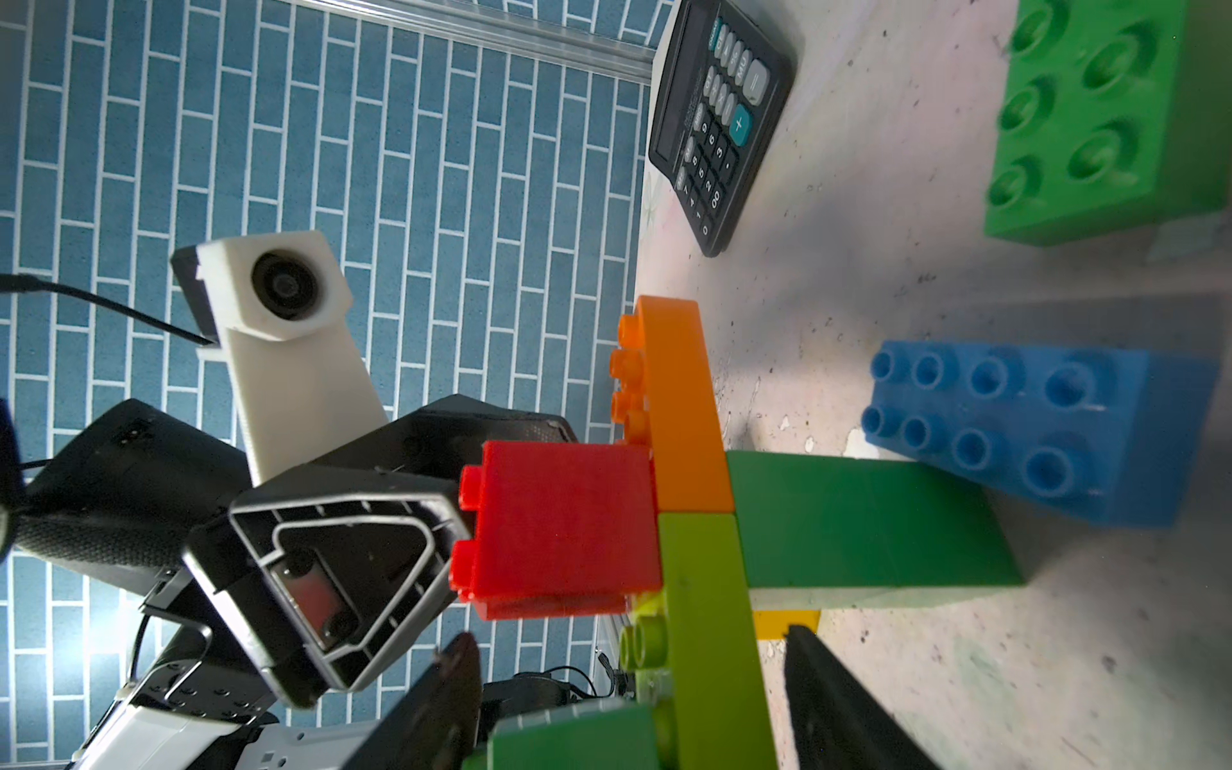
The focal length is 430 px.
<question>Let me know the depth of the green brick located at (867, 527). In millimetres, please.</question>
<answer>109 mm</answer>
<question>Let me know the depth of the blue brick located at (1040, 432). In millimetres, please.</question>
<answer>92 mm</answer>
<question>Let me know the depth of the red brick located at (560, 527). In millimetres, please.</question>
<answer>94 mm</answer>
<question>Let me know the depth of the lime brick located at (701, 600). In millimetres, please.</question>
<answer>91 mm</answer>
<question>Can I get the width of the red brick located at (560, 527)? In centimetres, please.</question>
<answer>3.9 cm</answer>
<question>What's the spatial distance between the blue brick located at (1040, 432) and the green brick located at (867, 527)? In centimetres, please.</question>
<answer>4.0 cm</answer>
